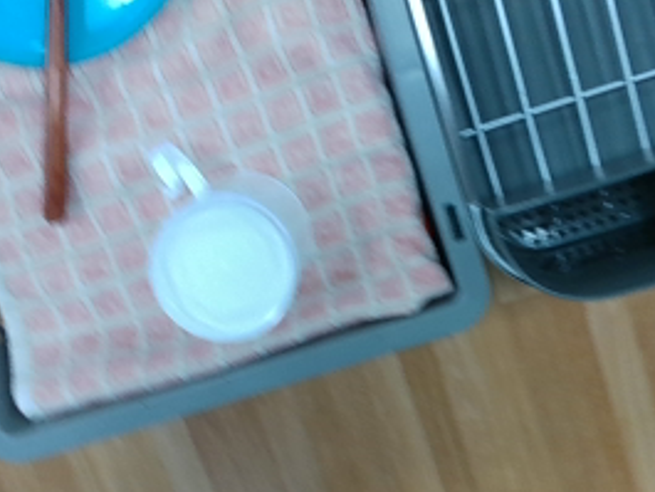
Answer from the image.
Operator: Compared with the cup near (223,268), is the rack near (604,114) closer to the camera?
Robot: no
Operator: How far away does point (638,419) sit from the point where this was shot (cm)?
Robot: 52.8
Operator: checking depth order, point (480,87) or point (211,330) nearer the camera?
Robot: point (211,330)
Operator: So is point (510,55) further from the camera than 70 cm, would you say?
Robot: no
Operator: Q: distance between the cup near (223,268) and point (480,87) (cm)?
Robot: 20.8
